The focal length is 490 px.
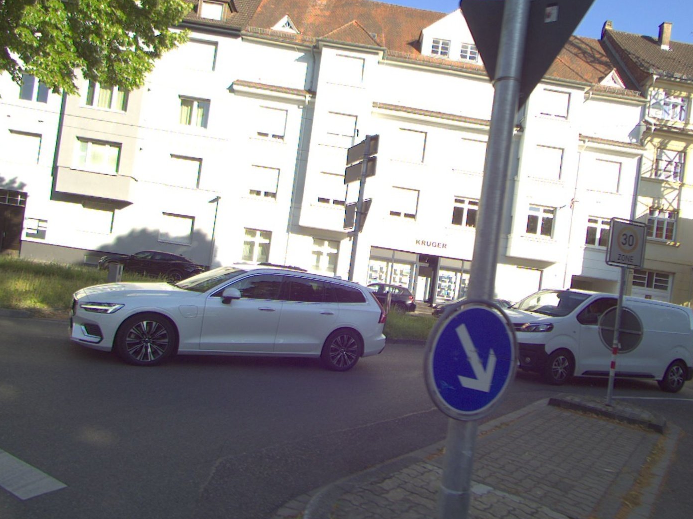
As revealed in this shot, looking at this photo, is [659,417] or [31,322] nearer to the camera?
[659,417]

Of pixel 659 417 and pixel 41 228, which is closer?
pixel 659 417

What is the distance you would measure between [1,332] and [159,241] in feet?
68.7

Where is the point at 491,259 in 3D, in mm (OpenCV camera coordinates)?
(8240, 18, 27632)

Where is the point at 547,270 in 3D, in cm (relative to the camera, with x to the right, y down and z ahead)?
(1145, 57, 2765)

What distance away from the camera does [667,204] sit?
27.8 meters

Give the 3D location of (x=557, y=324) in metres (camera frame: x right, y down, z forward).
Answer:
(3.95, 1.16, 9.03)

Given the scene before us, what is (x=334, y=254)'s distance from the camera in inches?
1105

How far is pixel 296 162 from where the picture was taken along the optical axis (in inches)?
1091

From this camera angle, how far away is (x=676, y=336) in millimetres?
10090

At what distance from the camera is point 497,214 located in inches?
1093

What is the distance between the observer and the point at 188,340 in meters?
6.57

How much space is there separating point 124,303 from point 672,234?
3085cm

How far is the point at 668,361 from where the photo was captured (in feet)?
32.7

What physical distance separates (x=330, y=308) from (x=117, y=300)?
2971mm

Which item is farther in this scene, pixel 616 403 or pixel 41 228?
pixel 41 228

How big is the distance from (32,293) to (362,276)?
61.6 ft

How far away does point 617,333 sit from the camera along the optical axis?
276 inches

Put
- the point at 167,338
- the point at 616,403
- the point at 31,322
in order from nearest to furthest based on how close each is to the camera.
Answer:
the point at 167,338 < the point at 616,403 < the point at 31,322

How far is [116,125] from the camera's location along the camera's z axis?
1051 inches

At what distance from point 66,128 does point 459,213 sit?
23.3m

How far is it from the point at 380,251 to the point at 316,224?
3.91m

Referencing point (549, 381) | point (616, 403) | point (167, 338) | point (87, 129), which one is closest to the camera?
point (167, 338)
